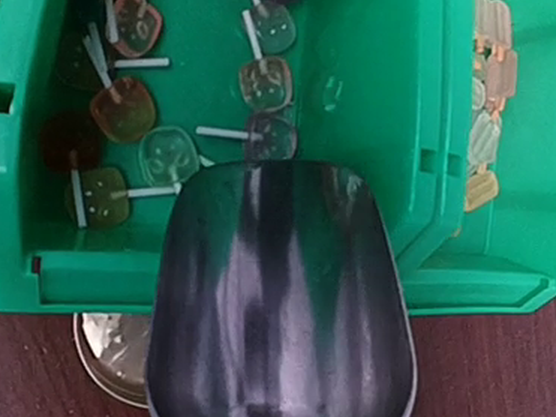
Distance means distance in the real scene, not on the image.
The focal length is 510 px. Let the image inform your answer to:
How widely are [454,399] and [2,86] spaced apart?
350 millimetres

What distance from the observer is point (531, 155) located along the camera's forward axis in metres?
0.236

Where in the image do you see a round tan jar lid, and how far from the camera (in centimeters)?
[110, 347], 21.8 centimeters

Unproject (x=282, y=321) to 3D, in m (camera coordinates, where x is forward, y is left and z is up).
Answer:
(0.097, -0.001, -0.022)

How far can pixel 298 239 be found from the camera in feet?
0.351

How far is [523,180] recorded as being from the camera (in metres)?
0.239

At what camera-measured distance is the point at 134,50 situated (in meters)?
0.174

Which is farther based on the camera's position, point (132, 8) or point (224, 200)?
point (132, 8)

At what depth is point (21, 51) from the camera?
0.098 metres

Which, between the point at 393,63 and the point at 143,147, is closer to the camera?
the point at 393,63

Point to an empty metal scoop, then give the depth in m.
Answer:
[276, 323], 0.097 m

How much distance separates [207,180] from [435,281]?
0.356ft

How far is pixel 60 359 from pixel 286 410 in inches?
6.21

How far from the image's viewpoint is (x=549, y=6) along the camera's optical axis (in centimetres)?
22.6

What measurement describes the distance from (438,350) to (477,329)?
44 mm

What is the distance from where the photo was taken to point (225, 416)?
89 mm

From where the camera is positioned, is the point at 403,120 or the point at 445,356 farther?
the point at 445,356

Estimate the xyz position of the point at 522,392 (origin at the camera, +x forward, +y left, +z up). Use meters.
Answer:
(0.387, -0.213, -0.156)

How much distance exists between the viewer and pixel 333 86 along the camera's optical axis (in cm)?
18.5
